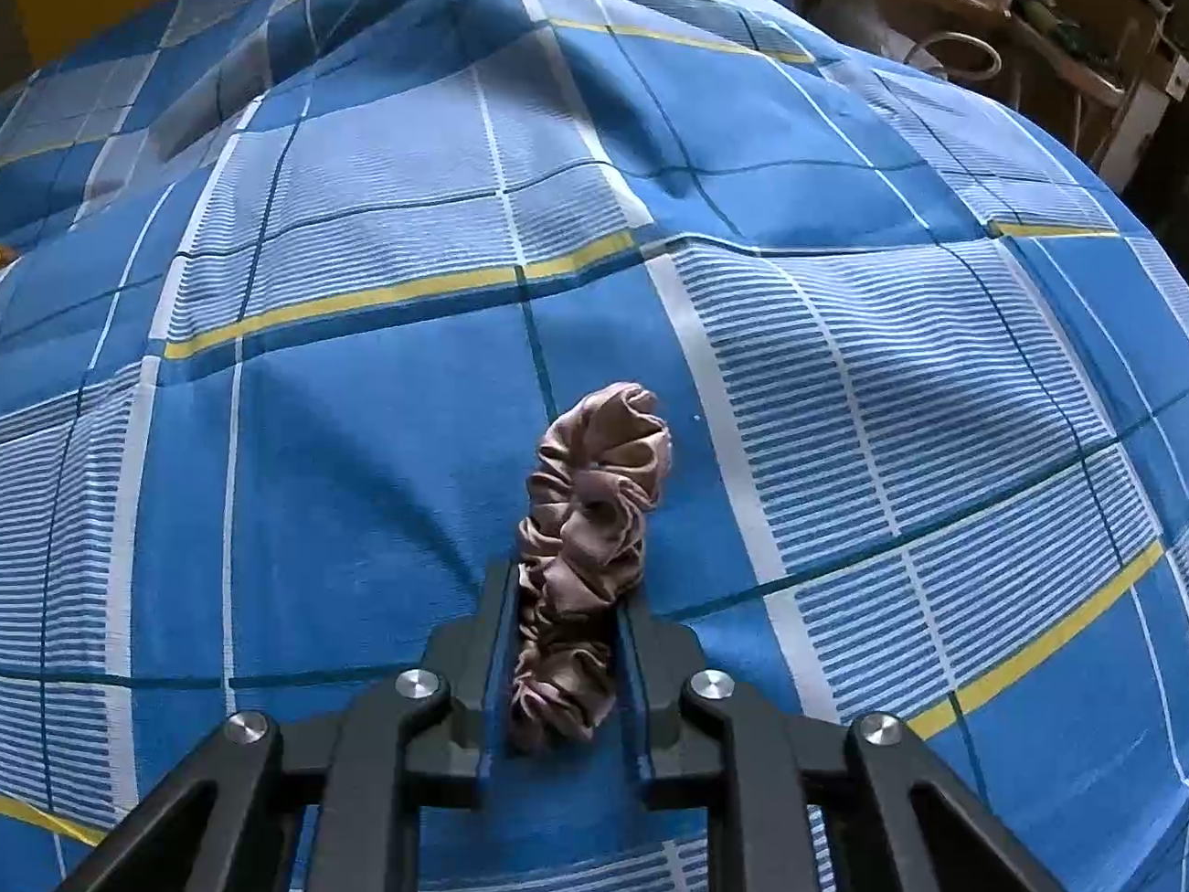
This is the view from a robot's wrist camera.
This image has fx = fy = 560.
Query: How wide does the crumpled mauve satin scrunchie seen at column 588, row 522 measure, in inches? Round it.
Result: It measures about 1 inch.
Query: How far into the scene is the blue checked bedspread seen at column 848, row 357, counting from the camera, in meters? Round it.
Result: About 0.14 meters from the camera.
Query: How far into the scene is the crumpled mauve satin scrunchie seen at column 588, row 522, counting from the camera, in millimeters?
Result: 107 millimeters or so.
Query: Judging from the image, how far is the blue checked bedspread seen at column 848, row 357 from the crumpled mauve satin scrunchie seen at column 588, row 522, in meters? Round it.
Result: It's about 0.09 meters.
